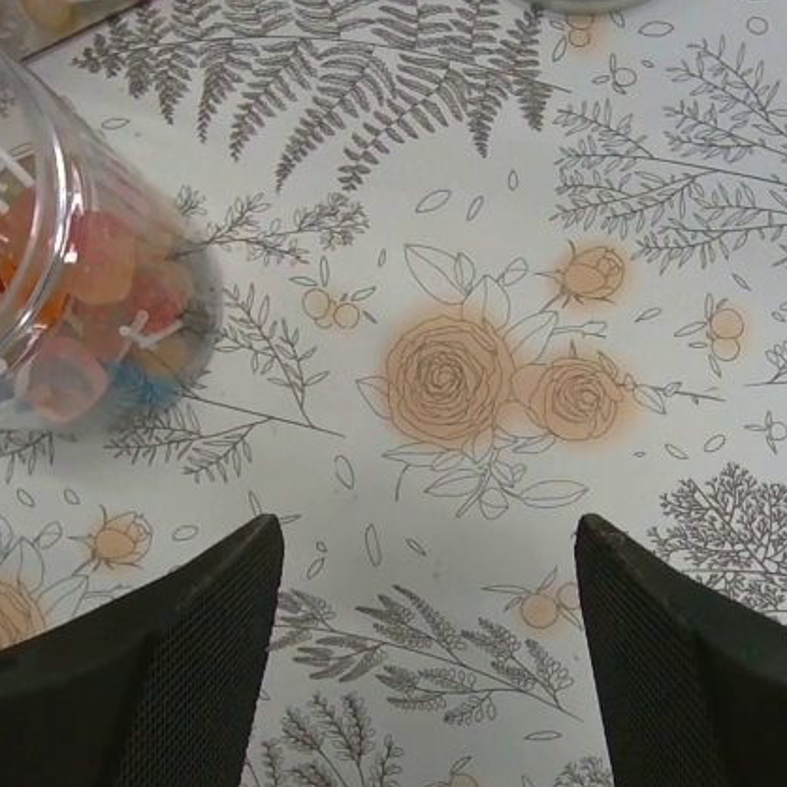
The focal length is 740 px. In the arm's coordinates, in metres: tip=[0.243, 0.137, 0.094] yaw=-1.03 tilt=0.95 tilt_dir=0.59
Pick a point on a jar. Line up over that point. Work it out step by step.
Jar: at (21, 287)
Going straight down, the gripper lands at: (446, 518)
Offset right in the image ≈ -0.078 m
Offset up in the image ≈ 0.048 m
Image right, in the arm's axes = (cos(yaw), sin(yaw)) = (cos(-1.03), sin(-1.03)) = (0.515, -0.857)
Image up, in the arm's axes = (-sin(yaw), cos(yaw)) = (0.857, 0.515)
Move = offset right * image right + offset up * image up = -0.078 * (0.515, -0.857) + 0.048 * (0.857, 0.515) = (0.001, 0.092) m
Goal = tip + move = (0.243, 0.137) + (0.001, 0.092) = (0.244, 0.229) m
Distance to move = sqrt(0.001^2 + 0.092^2) = 0.092 m
Lined up to begin with (within 0.02 m)? 0.092 >= 0.02, so no
